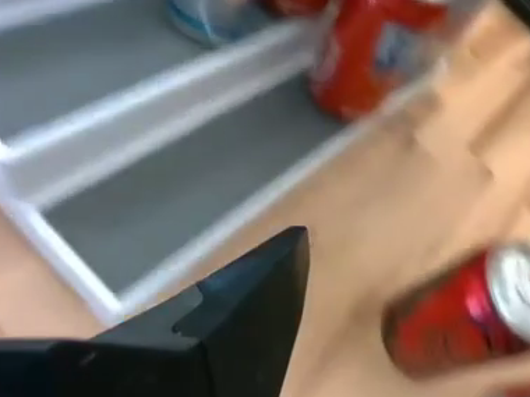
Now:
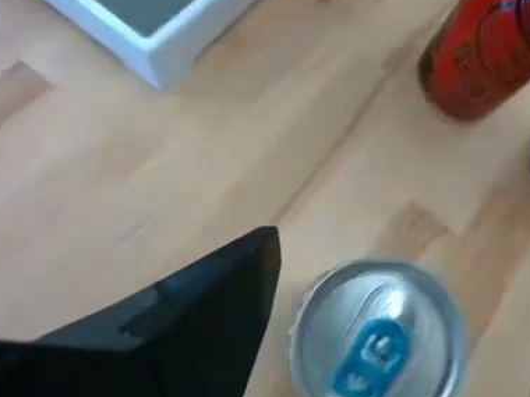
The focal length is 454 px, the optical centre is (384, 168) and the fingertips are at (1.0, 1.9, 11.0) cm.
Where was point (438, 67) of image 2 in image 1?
[403, 335]
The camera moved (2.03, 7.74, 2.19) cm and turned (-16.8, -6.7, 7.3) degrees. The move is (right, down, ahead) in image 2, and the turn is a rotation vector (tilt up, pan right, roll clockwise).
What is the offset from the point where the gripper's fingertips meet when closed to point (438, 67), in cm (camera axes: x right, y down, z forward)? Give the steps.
Same point in image 1: (403, 335)
Lens distortion: small
Corrected for the turn = (403, 335) rotated by (16.8, 6.7, -7.3) degrees = (466, 190)
Disparity in y = 190 - 67 = 123 px
Pixels from centre = 190 - 168 = 22 px
Depth = (focal length * move down - pixels from centre * move ahead) / disparity = (454 * 7.74 - 22 * 2.19) / 123 = (3513.96 - 48.18) / 123 = 3465.78 / 123 = 28.2 cm
Right of the camera = (x - centre x) * depth / focal length = (438 - 384) * 28.2 / 454 = 3.4 cm
Down from the camera = (y - centre y) * depth / focal length = (67 - 168) * 28.2 / 454 = -6.3 cm
From the fingertips = (right, down, depth) - fingertips = (3.4, -6.3, 28.2) - (1.0, 1.9, 11.0) = (2.4, -8.2, 17.2) cm
If I closed now, would that point be between the fingertips? no
